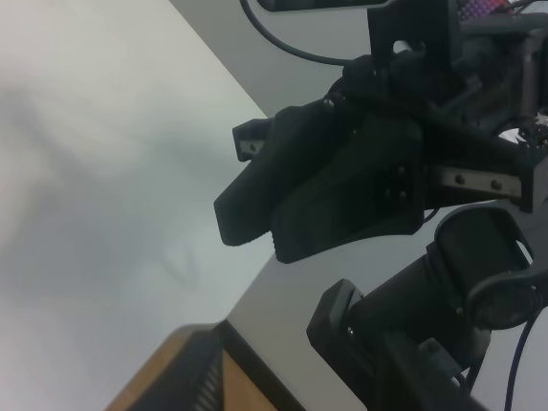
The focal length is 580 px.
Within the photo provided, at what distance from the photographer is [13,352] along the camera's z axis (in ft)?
1.029

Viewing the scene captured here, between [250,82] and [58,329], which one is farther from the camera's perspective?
[250,82]

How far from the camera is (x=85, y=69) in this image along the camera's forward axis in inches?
20.54

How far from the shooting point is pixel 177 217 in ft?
1.607

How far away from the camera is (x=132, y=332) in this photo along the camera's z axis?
38.2 centimetres

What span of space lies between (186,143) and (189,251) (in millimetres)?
143

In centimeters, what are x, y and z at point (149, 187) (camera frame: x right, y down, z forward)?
(-10.3, -1.5, 48.6)

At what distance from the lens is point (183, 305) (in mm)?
433

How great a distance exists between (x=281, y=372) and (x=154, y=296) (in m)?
1.075

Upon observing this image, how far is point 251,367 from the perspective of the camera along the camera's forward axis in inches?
60.96

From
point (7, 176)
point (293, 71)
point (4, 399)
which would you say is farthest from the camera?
point (293, 71)

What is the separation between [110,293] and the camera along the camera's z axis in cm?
38.6

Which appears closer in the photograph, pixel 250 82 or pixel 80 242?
pixel 80 242

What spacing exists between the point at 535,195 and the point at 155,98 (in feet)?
1.444

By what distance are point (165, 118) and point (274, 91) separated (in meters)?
0.291

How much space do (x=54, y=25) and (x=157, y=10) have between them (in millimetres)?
222

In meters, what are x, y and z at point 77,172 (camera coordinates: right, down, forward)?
(-0.144, -0.024, 0.431)

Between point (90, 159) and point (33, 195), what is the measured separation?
0.239 feet

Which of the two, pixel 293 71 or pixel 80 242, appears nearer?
pixel 80 242

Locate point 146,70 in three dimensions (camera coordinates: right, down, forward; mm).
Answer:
(-132, -141, 608)

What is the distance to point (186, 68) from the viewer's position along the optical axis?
0.688 m

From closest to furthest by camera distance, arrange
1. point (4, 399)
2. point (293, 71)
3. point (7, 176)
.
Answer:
1. point (4, 399)
2. point (7, 176)
3. point (293, 71)

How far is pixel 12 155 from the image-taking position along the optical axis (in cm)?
39.3
